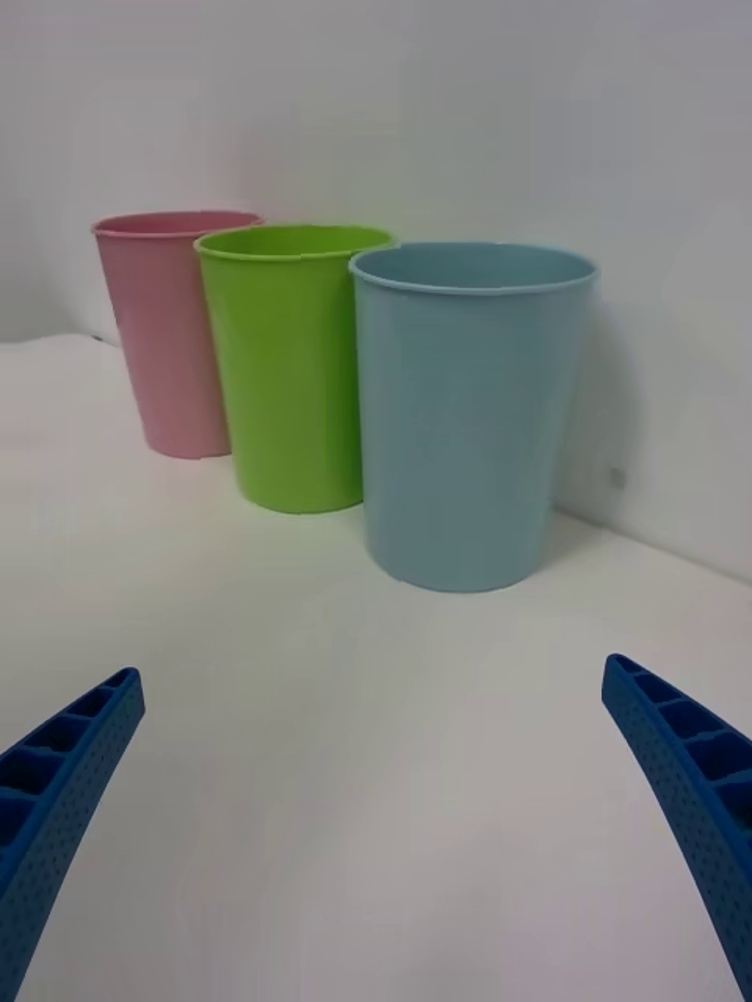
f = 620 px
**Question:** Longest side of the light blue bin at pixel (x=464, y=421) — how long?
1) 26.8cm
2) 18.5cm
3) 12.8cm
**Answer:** 1)

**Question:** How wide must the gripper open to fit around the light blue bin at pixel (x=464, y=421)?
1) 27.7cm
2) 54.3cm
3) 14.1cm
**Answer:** 3)

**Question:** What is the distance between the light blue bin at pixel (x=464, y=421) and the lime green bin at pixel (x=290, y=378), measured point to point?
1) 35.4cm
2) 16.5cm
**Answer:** 2)

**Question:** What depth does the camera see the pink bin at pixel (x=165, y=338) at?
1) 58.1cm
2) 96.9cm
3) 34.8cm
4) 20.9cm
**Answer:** 1)

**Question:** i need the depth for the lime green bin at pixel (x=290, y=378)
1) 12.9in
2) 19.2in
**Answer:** 2)

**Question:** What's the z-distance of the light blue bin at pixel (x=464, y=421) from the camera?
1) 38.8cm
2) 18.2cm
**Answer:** 1)

